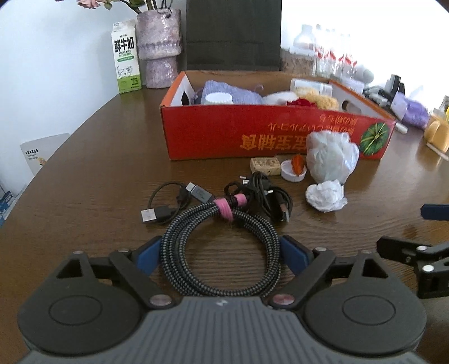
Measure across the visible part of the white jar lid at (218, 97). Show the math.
Physical size ≈ 3.6 cm
Edges: (205, 98), (232, 97)
Apparent size = sqrt((232 - 205)^2 + (98 - 97)^2) = 27 px
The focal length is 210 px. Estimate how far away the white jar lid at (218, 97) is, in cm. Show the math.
Distance = focal length * physical size / apparent size = 210 * 3.6 / 27 = 28.0 cm
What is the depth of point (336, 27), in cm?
47.2
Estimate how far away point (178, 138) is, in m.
0.23
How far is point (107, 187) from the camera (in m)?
0.22
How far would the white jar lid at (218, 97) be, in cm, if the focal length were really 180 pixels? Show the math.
Distance = focal length * physical size / apparent size = 180 * 3.6 / 27 = 24.0 cm
